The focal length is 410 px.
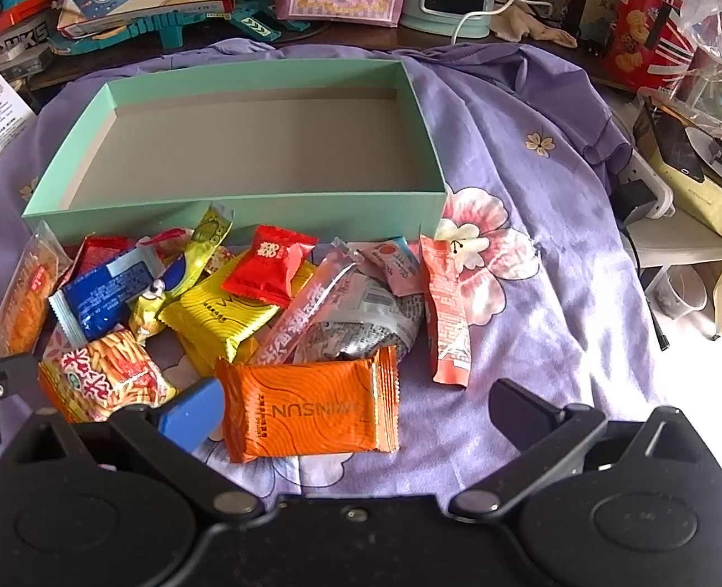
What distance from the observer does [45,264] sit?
25.5 cm

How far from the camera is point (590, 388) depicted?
0.290m

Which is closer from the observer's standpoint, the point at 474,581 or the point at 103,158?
the point at 474,581

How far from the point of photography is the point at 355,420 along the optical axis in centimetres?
24.6

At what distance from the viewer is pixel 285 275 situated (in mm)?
281

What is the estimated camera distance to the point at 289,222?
327 mm

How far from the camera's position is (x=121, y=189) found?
1.223ft

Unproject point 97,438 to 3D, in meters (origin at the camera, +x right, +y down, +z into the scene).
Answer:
(-0.058, 0.033, 0.074)

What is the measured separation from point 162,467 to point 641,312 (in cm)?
42.5

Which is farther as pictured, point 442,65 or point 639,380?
point 442,65

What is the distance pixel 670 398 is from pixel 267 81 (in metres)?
0.560

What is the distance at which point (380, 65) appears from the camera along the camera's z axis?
0.443 meters

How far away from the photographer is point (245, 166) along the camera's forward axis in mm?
398

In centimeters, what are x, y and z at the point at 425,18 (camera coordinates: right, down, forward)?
(11.5, -47.8, 59.7)

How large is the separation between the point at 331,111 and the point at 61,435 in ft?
1.526

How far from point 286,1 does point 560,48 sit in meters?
0.546

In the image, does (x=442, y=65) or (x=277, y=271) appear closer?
(x=277, y=271)
